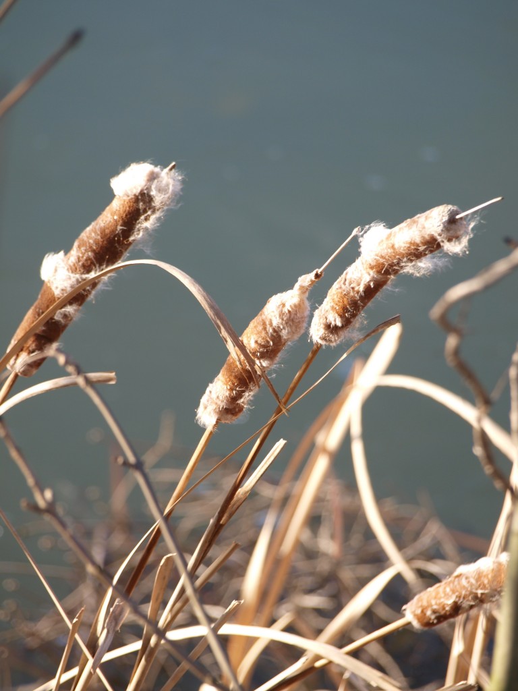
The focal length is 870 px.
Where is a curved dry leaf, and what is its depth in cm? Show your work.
Location: (453, 406)
Edge pixels: (384, 374), (515, 451)
Size in pixels = √((515 − 384)² + (451 − 374)²) = 152 px
True size ≈ 10.6 cm
Distance from the camera = focal length × true size / size in pixels = 870 × 10.6 / 152 = 60.7 cm
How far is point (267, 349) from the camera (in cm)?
47.0
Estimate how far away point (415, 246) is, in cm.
43.3
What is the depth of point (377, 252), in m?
0.446
